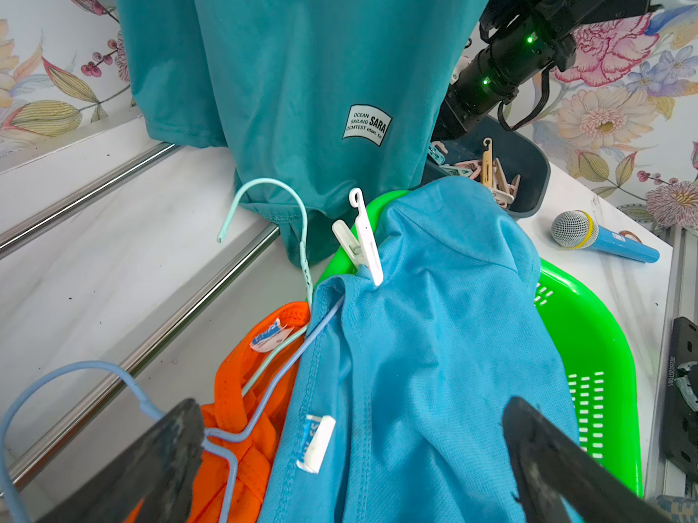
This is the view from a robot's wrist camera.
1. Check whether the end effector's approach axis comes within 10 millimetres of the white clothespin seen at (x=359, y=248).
Nope.
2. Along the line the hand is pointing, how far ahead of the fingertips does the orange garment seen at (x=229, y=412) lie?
4.4 centimetres along the approach axis.
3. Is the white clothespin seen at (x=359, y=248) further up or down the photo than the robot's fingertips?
In the photo, the white clothespin seen at (x=359, y=248) appears further up.
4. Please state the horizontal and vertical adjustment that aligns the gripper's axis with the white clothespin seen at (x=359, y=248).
It's 0.5 centimetres to the right and 2.7 centimetres down.
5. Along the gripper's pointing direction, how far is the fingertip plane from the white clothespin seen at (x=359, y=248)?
Looks like 15.6 centimetres.
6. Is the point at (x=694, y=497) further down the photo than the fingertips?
Yep.
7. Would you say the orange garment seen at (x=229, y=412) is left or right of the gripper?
Hmm, left.
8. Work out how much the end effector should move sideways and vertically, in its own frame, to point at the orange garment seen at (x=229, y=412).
Aligning the claw with the orange garment seen at (x=229, y=412) in gripper coordinates takes 6.6 centimetres to the left and 5.9 centimetres down.
